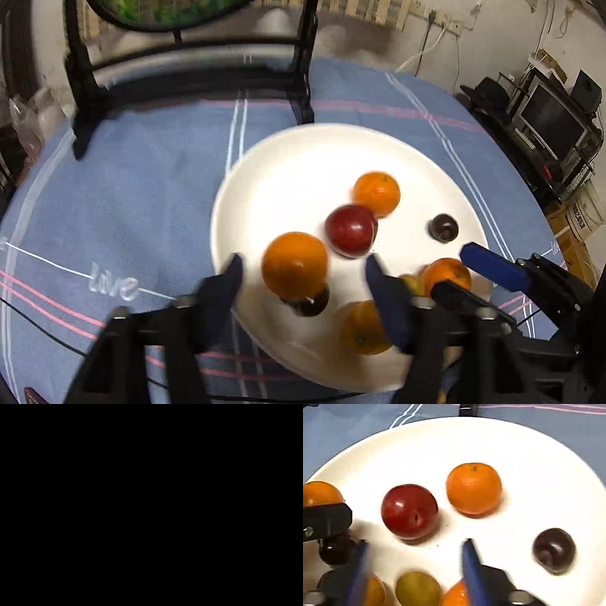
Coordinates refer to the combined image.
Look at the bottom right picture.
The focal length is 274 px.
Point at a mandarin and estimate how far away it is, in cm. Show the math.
Pixel: (474, 489)
Edges: (446, 490), (503, 490)
Span in the image = 503 − 446 = 57 px
Physical span ≈ 4.4 cm
Distance = focal length × physical span / span in the image = 274 × 4.4 / 57 = 21.2 cm
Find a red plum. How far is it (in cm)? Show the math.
Pixel: (409, 511)
Edges: (405, 484), (414, 541)
Span in the image = √((414 − 405)² + (541 − 484)²) = 58 px
Physical span ≈ 4.1 cm
Distance = focal length × physical span / span in the image = 274 × 4.1 / 58 = 19.4 cm
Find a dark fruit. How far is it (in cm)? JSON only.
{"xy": [554, 550], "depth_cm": 15.2}
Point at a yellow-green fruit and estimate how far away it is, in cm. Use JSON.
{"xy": [418, 592], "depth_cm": 15.4}
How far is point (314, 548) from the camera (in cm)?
20.3
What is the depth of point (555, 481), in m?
0.21
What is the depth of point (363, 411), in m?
0.40
